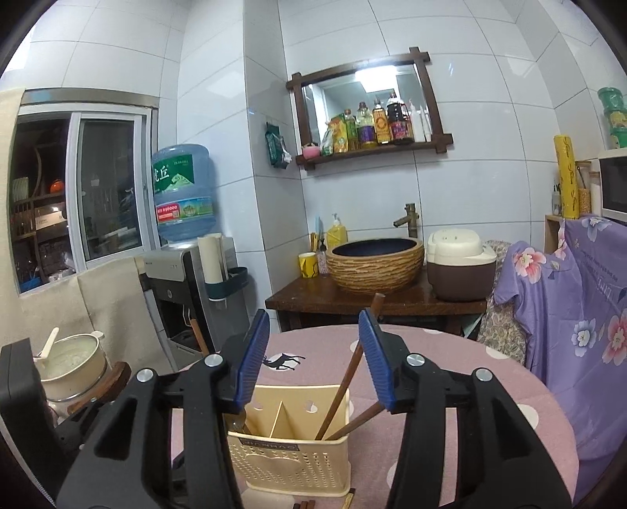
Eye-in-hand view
Given pixel (321, 139) and pixel (258, 181), return the one closer to the camera. Answer in JSON. Answer: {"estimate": "pixel (258, 181)"}
Which lies at the greater depth: pixel (357, 60) or pixel (272, 414)? Answer in JSON. Answer: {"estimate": "pixel (357, 60)"}
distance from pixel (321, 139) to pixel (258, 181) in mm? Roughly is fine. Answer in JSON. Answer: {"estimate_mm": 464}
Which one is less deep in the scene, pixel (156, 186) or pixel (151, 295)? Answer in JSON. Answer: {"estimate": "pixel (156, 186)"}
